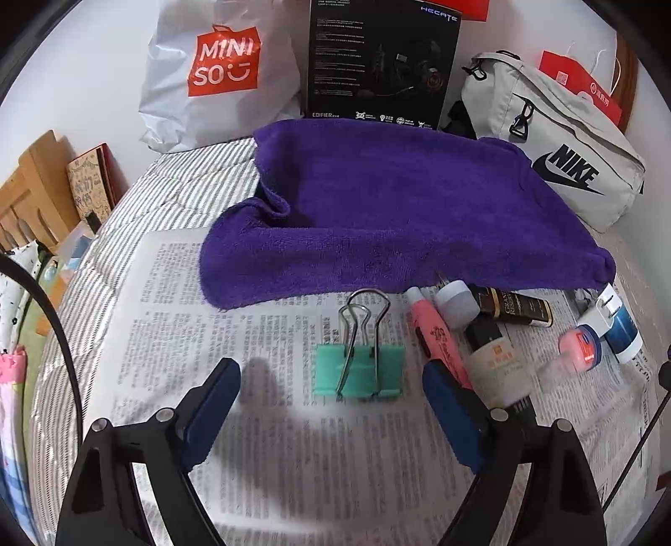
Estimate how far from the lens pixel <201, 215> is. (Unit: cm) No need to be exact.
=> 20 centimeters
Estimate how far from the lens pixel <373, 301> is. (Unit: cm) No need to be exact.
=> 15 centimeters
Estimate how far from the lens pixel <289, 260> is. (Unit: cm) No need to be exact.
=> 13 centimeters
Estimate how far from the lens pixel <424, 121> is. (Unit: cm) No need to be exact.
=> 32 centimeters
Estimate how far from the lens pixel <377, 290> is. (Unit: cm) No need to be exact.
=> 15 centimeters
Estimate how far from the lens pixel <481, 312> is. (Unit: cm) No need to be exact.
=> 14 centimeters
